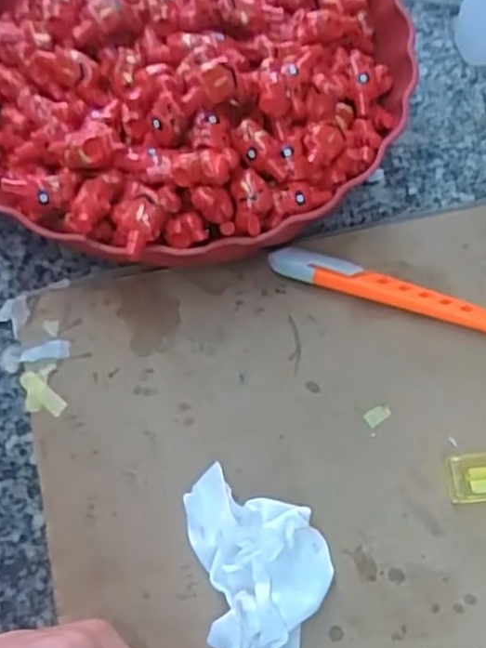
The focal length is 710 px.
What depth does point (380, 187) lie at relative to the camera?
0.406 metres

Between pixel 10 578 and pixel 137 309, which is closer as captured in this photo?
pixel 10 578

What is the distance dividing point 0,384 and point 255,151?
0.540 feet

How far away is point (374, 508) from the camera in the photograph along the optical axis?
31.3 cm

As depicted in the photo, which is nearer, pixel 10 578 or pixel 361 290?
pixel 10 578

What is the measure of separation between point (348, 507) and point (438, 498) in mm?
42

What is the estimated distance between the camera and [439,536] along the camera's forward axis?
0.305m

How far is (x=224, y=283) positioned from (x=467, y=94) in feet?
0.641

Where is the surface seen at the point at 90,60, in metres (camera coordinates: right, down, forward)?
(-0.069, -0.121, 0.373)

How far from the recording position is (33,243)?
0.404m

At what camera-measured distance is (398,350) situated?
0.349m

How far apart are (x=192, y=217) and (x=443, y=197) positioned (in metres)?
0.153

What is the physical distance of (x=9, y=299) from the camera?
386 mm

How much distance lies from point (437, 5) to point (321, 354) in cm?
25.9

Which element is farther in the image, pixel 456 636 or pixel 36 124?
pixel 36 124

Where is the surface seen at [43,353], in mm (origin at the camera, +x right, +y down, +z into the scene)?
(-94, 17, 365)

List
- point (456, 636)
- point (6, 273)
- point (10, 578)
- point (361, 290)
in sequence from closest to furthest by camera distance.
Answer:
point (456, 636), point (10, 578), point (361, 290), point (6, 273)

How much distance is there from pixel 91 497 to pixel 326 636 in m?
0.122

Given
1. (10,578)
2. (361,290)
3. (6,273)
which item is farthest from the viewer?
(6,273)

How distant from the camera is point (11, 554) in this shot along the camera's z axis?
0.325 m

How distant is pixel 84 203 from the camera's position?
13.33 inches

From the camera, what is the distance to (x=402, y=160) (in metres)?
0.414

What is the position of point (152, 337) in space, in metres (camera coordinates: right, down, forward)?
(-0.042, 0.009, 0.363)
